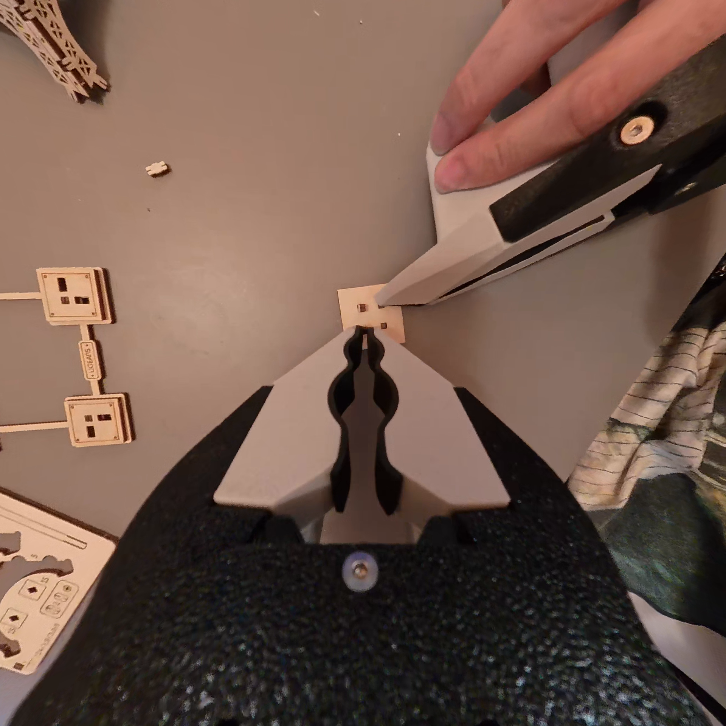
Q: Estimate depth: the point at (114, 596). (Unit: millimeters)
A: The depth is 50 mm.
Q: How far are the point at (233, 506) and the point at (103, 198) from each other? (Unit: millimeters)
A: Looks like 152 mm.
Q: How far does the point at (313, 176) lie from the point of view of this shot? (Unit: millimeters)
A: 145 mm or so.
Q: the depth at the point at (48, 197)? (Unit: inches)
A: Somewhere near 5.2 in.
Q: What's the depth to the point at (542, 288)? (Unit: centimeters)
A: Looks like 17.1 cm.
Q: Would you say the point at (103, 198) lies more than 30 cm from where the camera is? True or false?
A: false
